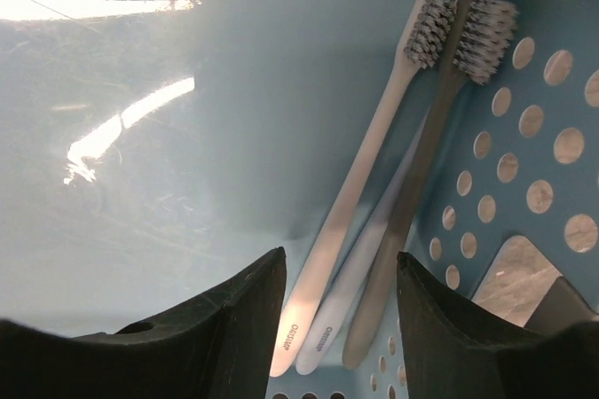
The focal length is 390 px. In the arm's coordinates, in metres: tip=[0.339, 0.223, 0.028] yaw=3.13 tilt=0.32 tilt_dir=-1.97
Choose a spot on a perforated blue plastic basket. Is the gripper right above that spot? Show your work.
Perforated blue plastic basket: pixel (215, 170)
Spot straight below the gripper: (336, 239)
Offset right in the picture ≈ -0.042 m
Offset up in the picture ≈ 0.034 m
Picture right, in the arm's axes = (cos(yaw), sin(yaw)) = (cos(3.13), sin(3.13)) = (-1.000, 0.012)
Picture up, in the arm's axes = (-sin(yaw), cos(yaw)) = (-0.012, -1.000)
Move = offset right × picture right + offset up × picture up = -0.042 × (-1.000, 0.012) + 0.034 × (-0.012, -1.000) = (0.042, -0.035) m
New position = tip + move = (0.339, 0.223) + (0.042, -0.035) = (0.381, 0.188) m
Distance to move = √(0.042² + (-0.035)²) = 0.055 m
Lined up (within 0.02 m)? 0.055 ≥ 0.02, so no
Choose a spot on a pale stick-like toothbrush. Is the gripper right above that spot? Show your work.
Pale stick-like toothbrush: pixel (353, 272)
Spot straight below the gripper: (336, 239)
Offset right in the picture ≈ 0.007 m
Offset up in the picture ≈ -0.017 m
Picture right, in the arm's axes = (cos(yaw), sin(yaw)) = (cos(3.13), sin(3.13)) = (-1.000, 0.012)
Picture up, in the arm's axes = (-sin(yaw), cos(yaw)) = (-0.012, -1.000)
Move = offset right × picture right + offset up × picture up = 0.007 × (-1.000, 0.012) + (-0.017) × (-0.012, -1.000) = (-0.007, 0.017) m
New position = tip + move = (0.339, 0.223) + (-0.007, 0.017) = (0.332, 0.240) m
Distance to move = √((-0.007)² + 0.017²) = 0.018 m
Lined up (within 0.02 m)? 0.018 < 0.02, so yes
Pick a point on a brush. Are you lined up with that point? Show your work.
Brush: pixel (481, 35)
Spot straight below the gripper: (336, 239)
Offset right in the picture ≈ 0.042 m
Offset up in the picture ≈ 0.079 m
Picture right, in the arm's axes = (cos(yaw), sin(yaw)) = (cos(3.13), sin(3.13)) = (-1.000, 0.012)
Picture up, in the arm's axes = (-sin(yaw), cos(yaw)) = (-0.012, -1.000)
Move = offset right × picture right + offset up × picture up = 0.042 × (-1.000, 0.012) + 0.079 × (-0.012, -1.000) = (-0.043, -0.078) m
New position = tip + move = (0.339, 0.223) + (-0.043, -0.078) = (0.296, 0.145) m
Distance to move = √((-0.043)² + (-0.078)²) = 0.089 m
Lined up (within 0.02 m)? 0.089 ≥ 0.02, so no
